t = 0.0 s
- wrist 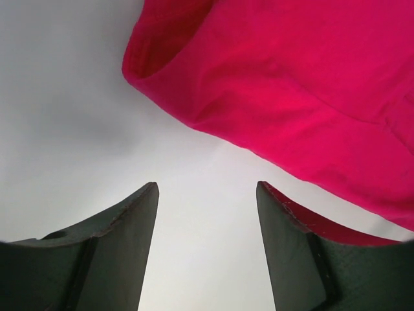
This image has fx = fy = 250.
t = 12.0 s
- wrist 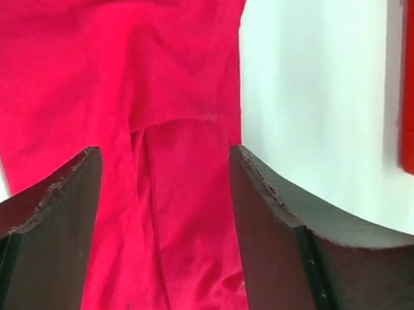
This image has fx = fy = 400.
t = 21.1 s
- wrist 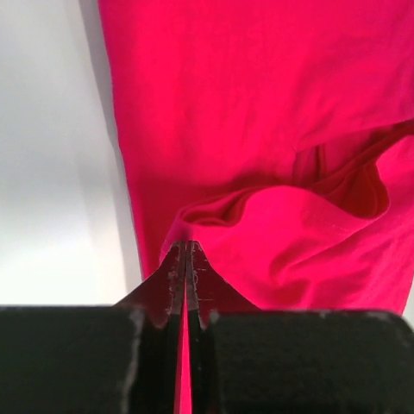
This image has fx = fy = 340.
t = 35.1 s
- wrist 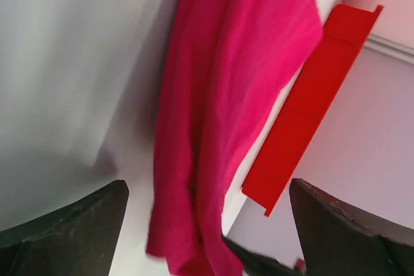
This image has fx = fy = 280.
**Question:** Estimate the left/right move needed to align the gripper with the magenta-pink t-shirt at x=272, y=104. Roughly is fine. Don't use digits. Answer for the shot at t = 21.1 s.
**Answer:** right five centimetres

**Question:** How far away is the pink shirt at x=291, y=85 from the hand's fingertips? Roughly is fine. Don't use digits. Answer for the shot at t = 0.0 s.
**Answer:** ten centimetres

